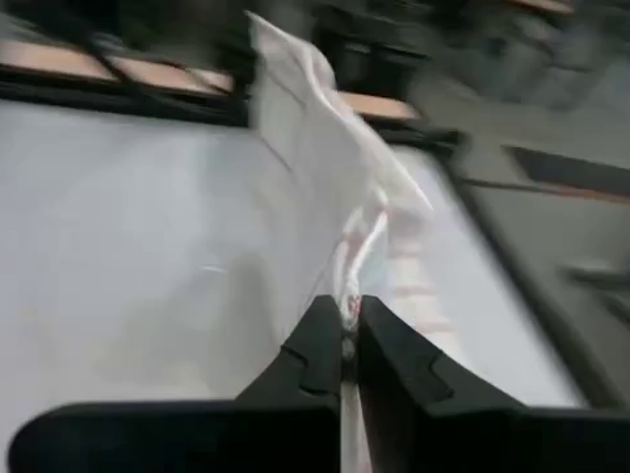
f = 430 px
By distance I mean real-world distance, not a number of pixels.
measured distance the spot at (462, 225) to the spot at (369, 308) ... 0.64 m
estimated depth of the spot at (538, 42) ... 3.86 m
dist the spot at (538, 42) to the spot at (184, 363) ... 4.49 m
Euclidean the spot at (547, 210)–the spot at (567, 25) ... 2.12 m
